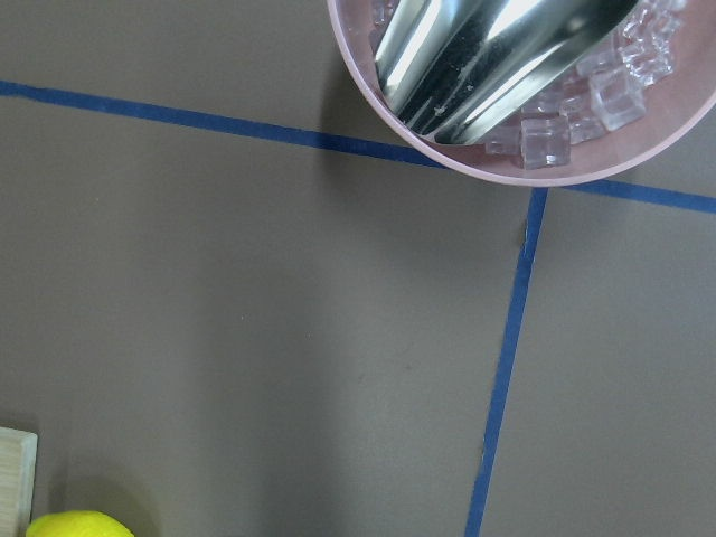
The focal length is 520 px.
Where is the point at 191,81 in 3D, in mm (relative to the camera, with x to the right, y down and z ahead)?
(-109, -121, 337)

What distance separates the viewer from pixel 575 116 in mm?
286

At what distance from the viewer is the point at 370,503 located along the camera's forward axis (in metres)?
0.359

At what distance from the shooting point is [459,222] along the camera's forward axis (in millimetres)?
340

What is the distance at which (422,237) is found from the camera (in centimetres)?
34.2

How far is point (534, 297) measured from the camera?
343mm

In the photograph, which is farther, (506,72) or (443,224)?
(443,224)

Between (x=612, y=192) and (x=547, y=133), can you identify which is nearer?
(x=547, y=133)

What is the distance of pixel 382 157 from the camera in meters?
0.338

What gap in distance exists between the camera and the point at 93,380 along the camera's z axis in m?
0.357

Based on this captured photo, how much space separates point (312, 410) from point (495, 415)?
0.124 metres

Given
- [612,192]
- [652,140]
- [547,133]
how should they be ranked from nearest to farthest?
[652,140] → [547,133] → [612,192]

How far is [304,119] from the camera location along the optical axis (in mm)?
337

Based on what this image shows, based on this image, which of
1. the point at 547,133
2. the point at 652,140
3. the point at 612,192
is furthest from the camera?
the point at 612,192

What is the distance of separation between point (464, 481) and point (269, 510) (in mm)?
138

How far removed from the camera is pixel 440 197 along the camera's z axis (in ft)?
1.112

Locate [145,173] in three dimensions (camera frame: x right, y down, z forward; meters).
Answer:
(-0.141, -0.062, 0.343)

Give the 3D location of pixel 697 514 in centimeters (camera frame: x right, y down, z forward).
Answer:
(23.3, 17.0, 35.4)

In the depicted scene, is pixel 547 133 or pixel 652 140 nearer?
pixel 652 140

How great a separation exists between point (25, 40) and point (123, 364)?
223 mm

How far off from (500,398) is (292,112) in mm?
236

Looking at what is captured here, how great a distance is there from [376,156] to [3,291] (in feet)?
0.886

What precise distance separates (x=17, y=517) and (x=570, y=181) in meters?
0.416
